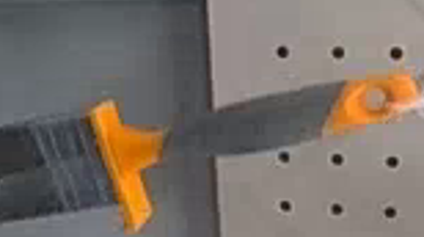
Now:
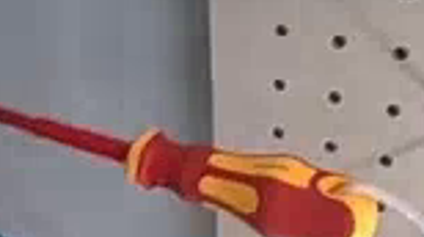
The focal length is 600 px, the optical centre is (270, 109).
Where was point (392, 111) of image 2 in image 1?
out of view
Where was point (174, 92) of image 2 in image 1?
out of view
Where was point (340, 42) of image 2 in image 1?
out of view
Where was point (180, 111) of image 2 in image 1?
out of view
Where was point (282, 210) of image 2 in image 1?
out of view
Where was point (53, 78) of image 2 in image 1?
out of view
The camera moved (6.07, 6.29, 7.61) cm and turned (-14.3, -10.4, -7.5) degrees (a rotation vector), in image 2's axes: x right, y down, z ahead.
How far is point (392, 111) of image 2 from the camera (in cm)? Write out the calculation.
Match in image 1: out of view, so can't triangulate
Depth ≈ 28.1 cm
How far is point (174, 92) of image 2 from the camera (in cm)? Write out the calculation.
Match in image 1: out of view, so can't triangulate
Depth ≈ 36.7 cm
